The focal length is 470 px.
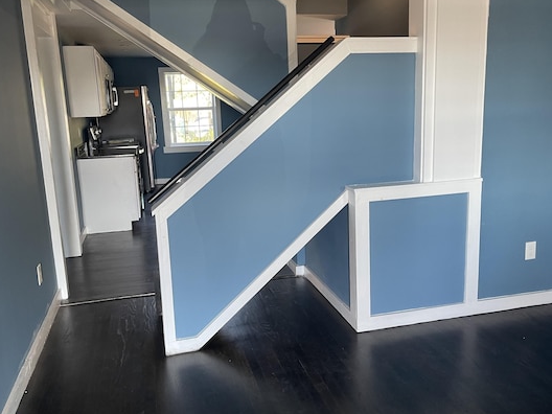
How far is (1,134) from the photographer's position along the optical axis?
2.46 m

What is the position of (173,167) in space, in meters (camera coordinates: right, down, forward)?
(-1.86, -0.71, 8.58)

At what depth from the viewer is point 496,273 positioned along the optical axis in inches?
124

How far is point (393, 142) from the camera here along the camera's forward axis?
2.91 m

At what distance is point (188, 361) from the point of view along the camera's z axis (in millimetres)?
2714

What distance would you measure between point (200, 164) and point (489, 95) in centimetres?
184

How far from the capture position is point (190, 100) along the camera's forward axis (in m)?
8.54

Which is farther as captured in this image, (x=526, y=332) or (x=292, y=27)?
(x=292, y=27)

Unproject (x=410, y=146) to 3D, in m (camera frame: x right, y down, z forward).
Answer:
(0.83, -0.37, 2.93)

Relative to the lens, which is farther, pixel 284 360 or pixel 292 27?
pixel 292 27

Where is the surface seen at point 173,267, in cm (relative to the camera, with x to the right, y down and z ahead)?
(-58, 34, 269)

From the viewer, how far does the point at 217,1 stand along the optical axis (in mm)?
3538

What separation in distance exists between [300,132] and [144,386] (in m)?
1.60

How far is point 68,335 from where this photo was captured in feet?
10.1

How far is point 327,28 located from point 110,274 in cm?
399

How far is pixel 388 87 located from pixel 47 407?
2501mm

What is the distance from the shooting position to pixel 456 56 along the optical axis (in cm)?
279

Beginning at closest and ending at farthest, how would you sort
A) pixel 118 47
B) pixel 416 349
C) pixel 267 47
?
pixel 416 349 < pixel 267 47 < pixel 118 47

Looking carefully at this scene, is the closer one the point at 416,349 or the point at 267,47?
the point at 416,349

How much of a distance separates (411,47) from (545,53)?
0.89 meters

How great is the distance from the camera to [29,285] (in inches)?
111

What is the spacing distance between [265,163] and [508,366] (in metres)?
1.71

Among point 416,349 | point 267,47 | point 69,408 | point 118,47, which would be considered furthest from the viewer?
point 118,47
